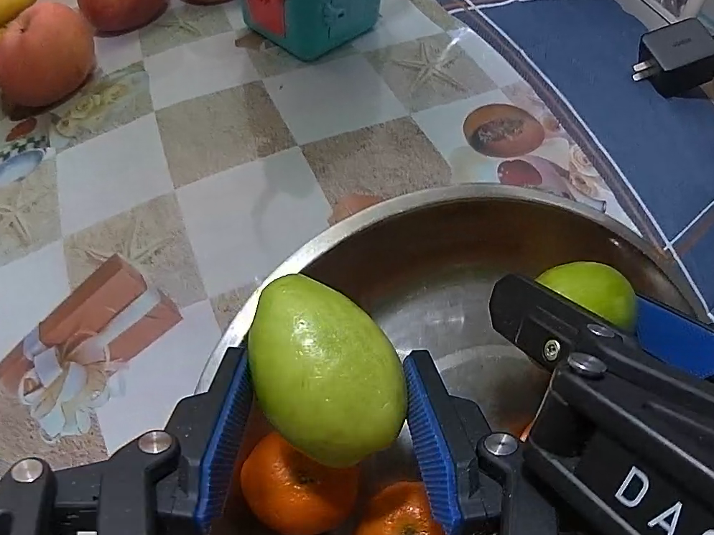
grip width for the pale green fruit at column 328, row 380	0.048 meters
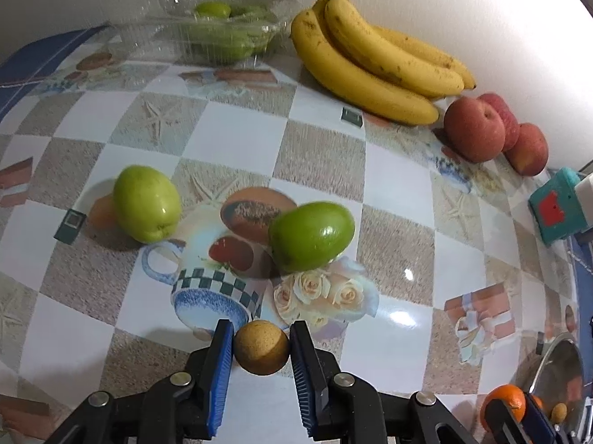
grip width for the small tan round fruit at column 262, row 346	0.023 meters
